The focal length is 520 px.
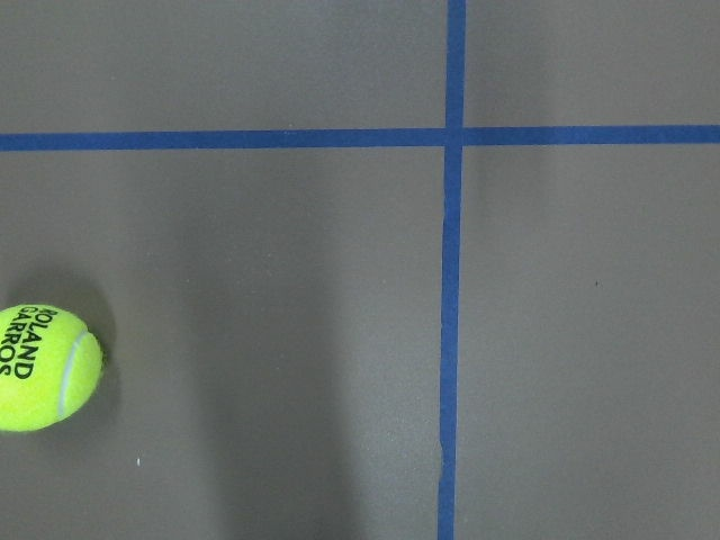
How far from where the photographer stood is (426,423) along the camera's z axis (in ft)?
1.033

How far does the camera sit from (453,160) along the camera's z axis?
0.296m

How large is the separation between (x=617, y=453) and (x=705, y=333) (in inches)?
3.45

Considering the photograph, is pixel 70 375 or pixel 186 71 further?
pixel 186 71

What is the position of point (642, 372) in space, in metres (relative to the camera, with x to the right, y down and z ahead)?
(0.166, 0.062, 0.304)

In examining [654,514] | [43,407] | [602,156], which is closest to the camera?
[43,407]

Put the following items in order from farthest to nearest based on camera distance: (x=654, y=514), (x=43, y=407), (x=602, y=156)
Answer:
(x=654, y=514) > (x=602, y=156) > (x=43, y=407)

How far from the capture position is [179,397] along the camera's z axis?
1.056 feet

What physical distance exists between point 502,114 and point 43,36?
0.269m

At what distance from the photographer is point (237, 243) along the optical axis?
1.013ft

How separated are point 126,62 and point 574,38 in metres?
0.254

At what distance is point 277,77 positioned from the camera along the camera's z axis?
0.296 meters

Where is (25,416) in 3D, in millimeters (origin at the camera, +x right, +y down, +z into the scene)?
(-171, 76, 264)

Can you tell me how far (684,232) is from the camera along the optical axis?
0.964ft

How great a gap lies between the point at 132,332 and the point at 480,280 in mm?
213

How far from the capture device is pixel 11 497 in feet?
1.103

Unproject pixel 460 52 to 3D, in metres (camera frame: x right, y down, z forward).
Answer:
(0.056, -0.120, 0.289)

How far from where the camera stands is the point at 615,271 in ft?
0.979

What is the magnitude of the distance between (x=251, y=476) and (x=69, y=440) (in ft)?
0.390

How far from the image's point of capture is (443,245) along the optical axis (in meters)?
0.302

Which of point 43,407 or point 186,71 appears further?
point 186,71

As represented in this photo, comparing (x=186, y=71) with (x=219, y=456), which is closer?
(x=186, y=71)

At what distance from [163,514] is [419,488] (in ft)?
0.538
